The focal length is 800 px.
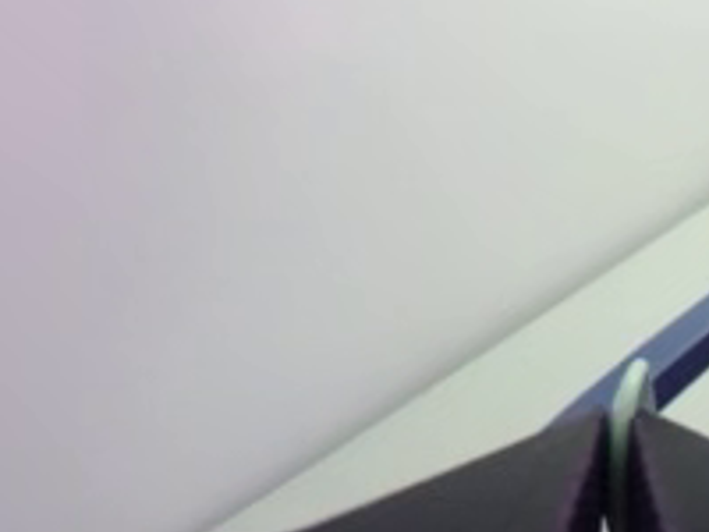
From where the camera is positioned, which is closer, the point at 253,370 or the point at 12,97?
the point at 12,97

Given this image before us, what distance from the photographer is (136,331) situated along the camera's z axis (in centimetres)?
71.1

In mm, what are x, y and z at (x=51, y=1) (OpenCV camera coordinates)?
(-282, -220, 653)

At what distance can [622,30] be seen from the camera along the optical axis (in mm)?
825

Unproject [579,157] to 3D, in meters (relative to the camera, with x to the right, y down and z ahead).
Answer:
(0.238, -0.116, 0.826)

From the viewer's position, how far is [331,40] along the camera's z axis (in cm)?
73.4

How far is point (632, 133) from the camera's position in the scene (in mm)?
845

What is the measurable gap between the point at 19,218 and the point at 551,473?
0.673m

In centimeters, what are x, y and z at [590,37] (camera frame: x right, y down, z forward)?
(24.7, -24.8, 81.5)

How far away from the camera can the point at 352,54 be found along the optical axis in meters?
0.741

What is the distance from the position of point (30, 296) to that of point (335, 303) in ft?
0.943

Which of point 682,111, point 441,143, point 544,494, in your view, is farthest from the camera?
point 682,111

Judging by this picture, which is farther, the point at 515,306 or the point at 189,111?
the point at 515,306

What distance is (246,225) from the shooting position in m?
0.730

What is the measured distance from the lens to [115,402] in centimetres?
70.9

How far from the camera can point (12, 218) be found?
2.185 ft

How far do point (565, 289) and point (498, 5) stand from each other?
1.010ft

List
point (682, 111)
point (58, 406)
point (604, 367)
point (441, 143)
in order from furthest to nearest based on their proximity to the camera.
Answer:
point (682, 111) > point (441, 143) > point (58, 406) > point (604, 367)

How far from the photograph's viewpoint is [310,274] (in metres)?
0.754

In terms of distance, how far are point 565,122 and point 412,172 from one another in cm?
18.1

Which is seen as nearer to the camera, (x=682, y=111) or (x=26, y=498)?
(x=26, y=498)

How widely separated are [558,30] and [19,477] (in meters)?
0.696

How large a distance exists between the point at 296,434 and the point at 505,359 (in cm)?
21.3
